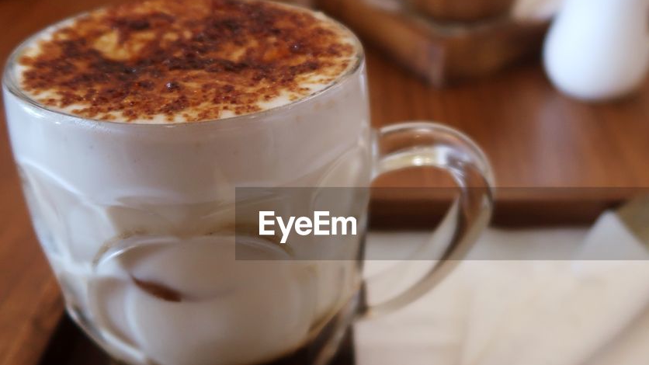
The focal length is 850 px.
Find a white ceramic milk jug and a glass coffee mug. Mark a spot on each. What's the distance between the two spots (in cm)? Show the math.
White ceramic milk jug: at (609, 23), depth ~ 39.7 cm
Glass coffee mug: at (206, 255), depth ~ 19.9 cm
Offset across the image ~ 17.7 cm
Depth offset = 39.7 - 19.9 = 19.8 cm
Straight-line distance = sqrt(offset across the image**2 + depth offset**2) = sqrt(17.7**2 + 19.8**2) = 26.6 cm
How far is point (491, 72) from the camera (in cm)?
44.3
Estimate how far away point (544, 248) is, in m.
0.294
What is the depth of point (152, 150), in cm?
18.5
